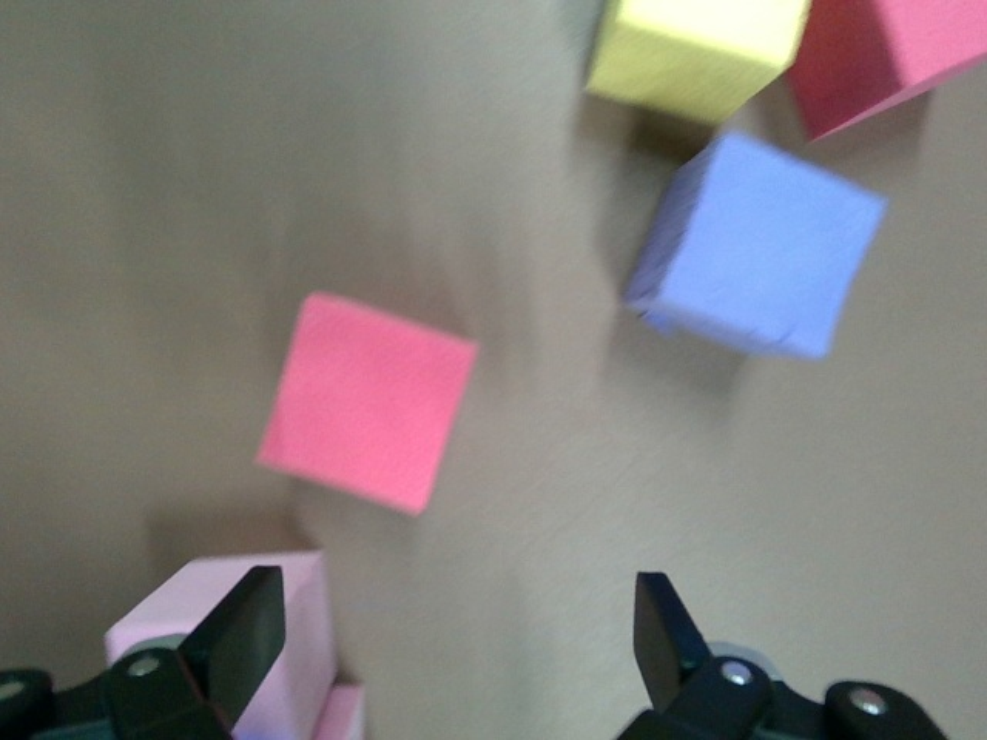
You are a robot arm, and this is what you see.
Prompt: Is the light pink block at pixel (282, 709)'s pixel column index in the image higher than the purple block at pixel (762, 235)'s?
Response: No

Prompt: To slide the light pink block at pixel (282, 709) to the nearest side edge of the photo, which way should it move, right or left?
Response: Left

